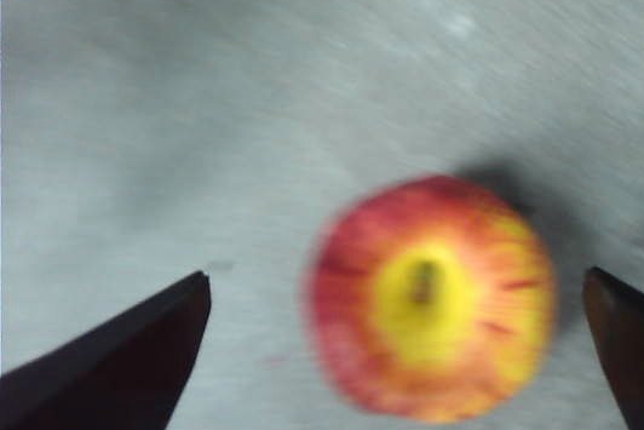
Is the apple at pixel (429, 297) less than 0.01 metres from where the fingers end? No
